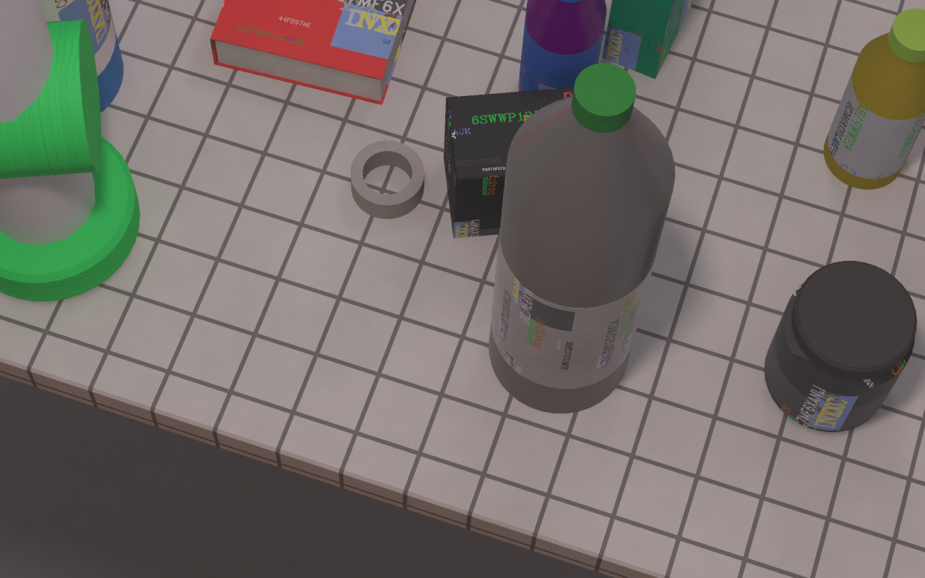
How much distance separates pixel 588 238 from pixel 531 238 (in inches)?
1.43

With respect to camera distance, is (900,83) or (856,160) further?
(856,160)

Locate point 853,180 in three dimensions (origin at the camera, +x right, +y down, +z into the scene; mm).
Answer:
(256, -71, 1259)

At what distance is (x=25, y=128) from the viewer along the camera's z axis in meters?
1.07

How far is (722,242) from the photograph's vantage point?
4.089ft

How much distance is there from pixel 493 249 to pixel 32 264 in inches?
11.41

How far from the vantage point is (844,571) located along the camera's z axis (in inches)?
45.39

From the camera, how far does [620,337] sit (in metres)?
1.11

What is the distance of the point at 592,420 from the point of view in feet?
3.90

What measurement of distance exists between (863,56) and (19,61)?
0.51 meters

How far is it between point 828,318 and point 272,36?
41.2 centimetres

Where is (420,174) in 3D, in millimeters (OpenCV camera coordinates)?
(-27, -74, 1240)

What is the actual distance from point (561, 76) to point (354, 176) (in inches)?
5.80

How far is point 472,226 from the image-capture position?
1229 millimetres

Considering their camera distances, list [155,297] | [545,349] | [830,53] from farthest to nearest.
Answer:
1. [830,53]
2. [155,297]
3. [545,349]

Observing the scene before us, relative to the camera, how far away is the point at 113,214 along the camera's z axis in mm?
1204

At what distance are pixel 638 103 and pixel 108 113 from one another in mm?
353

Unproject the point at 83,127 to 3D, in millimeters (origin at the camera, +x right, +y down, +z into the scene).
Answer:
(-210, -90, 1069)

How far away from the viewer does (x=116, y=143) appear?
4.153 ft

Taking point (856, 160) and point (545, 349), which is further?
point (856, 160)

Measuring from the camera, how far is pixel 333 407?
1.19 m

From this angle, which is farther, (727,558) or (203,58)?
(203,58)

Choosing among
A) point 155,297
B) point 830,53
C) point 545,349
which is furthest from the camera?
point 830,53
